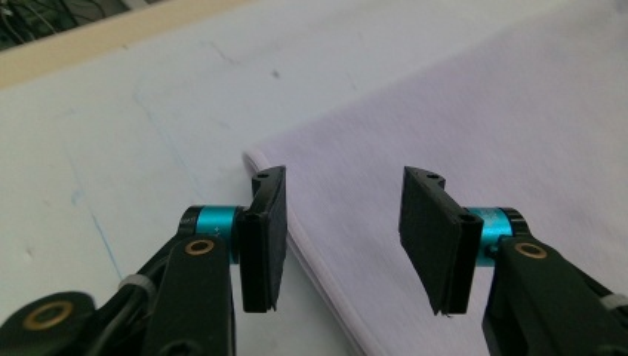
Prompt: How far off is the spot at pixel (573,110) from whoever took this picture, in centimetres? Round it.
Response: 23

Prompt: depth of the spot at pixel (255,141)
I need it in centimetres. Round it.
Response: 21

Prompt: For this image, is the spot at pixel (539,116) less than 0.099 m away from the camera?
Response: no

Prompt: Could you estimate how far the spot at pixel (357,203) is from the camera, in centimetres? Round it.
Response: 19

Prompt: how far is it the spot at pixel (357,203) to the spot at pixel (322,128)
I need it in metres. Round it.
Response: 0.06

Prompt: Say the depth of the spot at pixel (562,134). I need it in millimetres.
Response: 218

